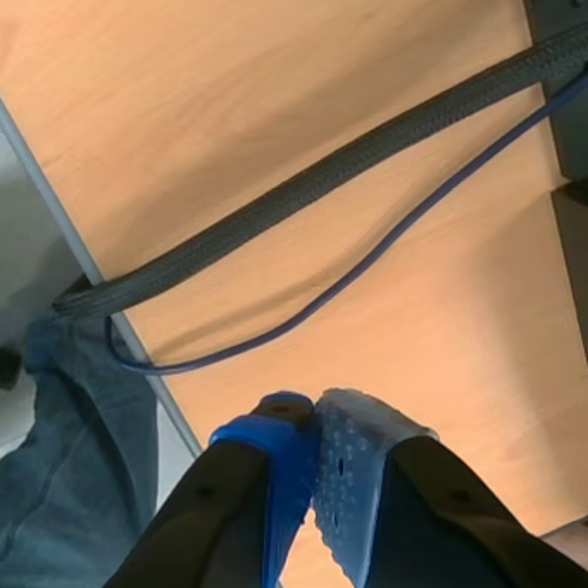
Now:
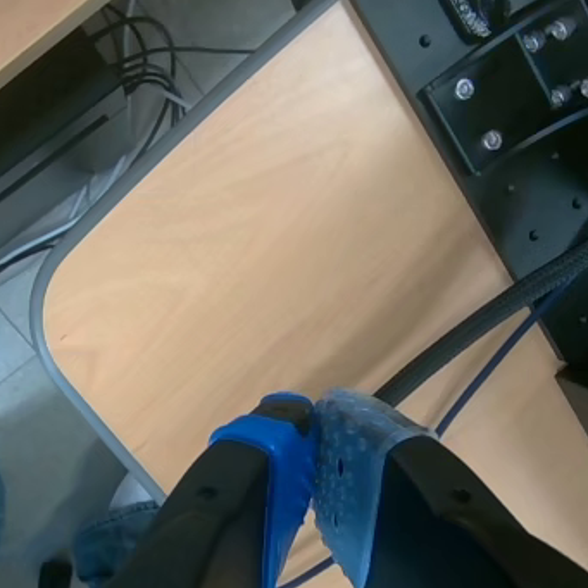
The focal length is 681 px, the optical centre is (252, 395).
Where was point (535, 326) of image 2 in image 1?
[545, 122]
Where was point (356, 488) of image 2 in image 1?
on the gripper
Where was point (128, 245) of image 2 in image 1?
out of view
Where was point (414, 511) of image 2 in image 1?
on the gripper
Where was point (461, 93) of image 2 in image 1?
out of view
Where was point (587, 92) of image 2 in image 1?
out of view
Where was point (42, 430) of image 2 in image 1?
[11, 208]
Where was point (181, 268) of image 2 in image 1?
out of view
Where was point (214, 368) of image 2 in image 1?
[155, 80]
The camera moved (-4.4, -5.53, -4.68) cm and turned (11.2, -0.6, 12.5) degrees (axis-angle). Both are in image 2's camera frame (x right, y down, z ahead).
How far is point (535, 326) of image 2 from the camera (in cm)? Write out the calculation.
Same point in image 1: (545, 122)
Lens distortion: small
Without the rotation = (545, 122) rotated by (-11.2, 0.6, -12.5) degrees = (486, 212)
Disparity in y = 212 - 326 = -114 px
Pixels from centre = 212 - 395 = -183 px
Depth = (focal length × move down - pixels from centre × move ahead) / disparity = (681 × (-5.53) - (-183) × (-4.68)) / (-114) = (-3765.93 - 856.44) / (-114) = -4622.37 / (-114) = 40.5 cm
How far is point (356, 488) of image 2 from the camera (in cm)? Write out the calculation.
Same point in image 1: it moves with the camera, so can't triangulate
Depth ≈ 11.2 cm
